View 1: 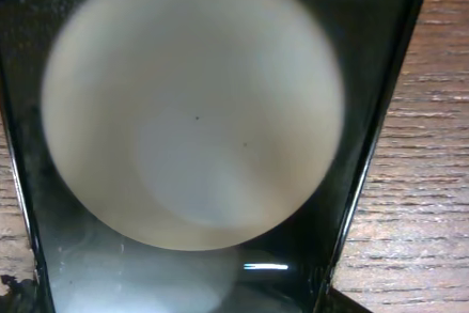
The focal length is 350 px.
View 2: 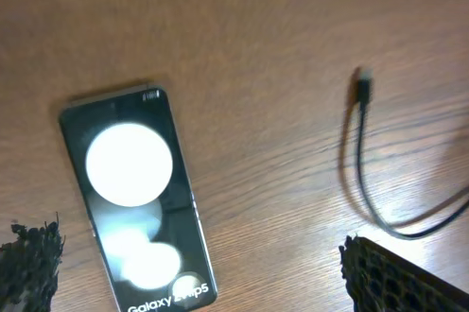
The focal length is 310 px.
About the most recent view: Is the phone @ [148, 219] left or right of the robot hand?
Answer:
left
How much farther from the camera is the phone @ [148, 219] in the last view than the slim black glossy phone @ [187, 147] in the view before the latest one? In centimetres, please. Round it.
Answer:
14 cm
